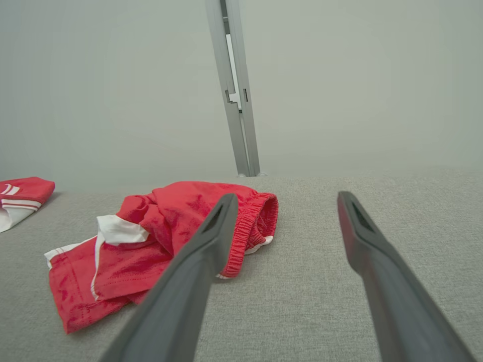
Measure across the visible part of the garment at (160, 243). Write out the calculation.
Real size ≈ 28.0 cm
Edges: (49, 281), (278, 203)
Size in pixels = √((278 - 49)² + (281 - 203)²) = 242 px
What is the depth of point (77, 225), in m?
0.375
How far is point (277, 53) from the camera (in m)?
0.658
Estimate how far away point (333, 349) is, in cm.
19.6
